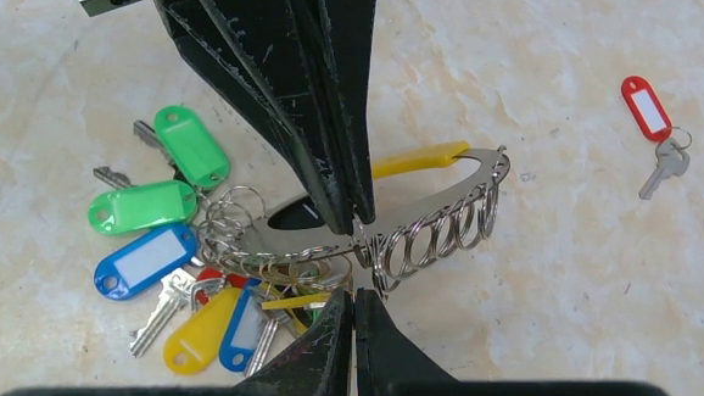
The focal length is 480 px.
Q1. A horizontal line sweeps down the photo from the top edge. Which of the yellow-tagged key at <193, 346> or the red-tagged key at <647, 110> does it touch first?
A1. the red-tagged key

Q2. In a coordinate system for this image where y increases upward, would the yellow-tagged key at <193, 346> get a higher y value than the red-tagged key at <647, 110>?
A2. no

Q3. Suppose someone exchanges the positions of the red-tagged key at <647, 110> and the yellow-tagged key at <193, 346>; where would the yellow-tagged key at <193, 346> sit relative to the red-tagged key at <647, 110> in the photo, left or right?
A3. right

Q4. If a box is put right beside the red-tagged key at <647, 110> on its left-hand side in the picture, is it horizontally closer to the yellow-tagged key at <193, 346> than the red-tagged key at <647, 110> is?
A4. yes

